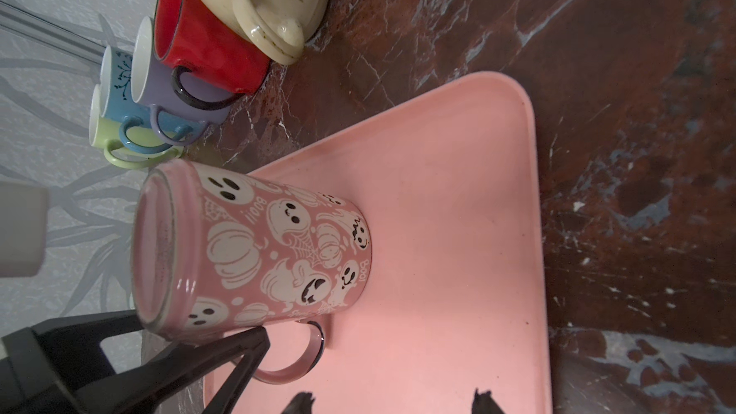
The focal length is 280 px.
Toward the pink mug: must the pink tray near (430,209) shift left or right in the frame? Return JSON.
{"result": "left"}
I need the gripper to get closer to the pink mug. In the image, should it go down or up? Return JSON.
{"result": "up"}
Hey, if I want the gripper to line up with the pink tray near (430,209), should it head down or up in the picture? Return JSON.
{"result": "up"}
